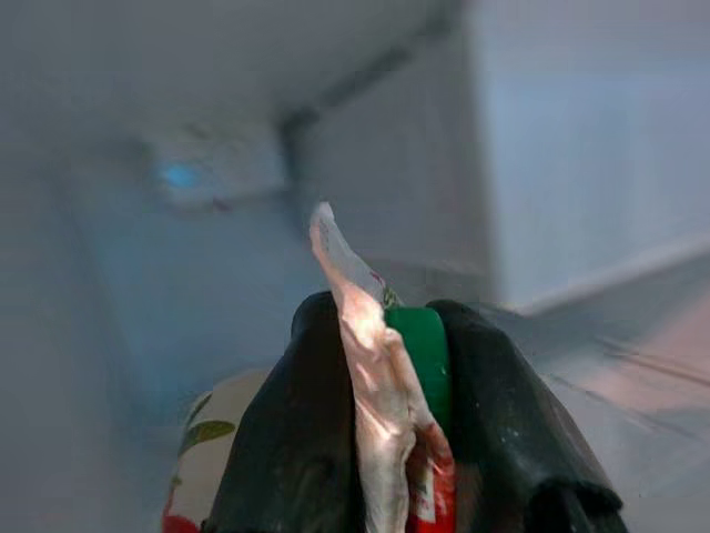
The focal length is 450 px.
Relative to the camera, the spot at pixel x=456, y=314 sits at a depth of seventy-seven millimetres.
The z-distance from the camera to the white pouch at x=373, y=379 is sixty millimetres.
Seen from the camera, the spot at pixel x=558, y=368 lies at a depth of three hundred twenty-two millimetres.
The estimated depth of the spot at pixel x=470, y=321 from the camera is seventy-four millimetres.
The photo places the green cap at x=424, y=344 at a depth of sixty-nine millimetres.
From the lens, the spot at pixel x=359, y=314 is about sixty-five millimetres away.
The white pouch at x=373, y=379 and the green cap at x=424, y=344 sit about twelve millimetres from each other.
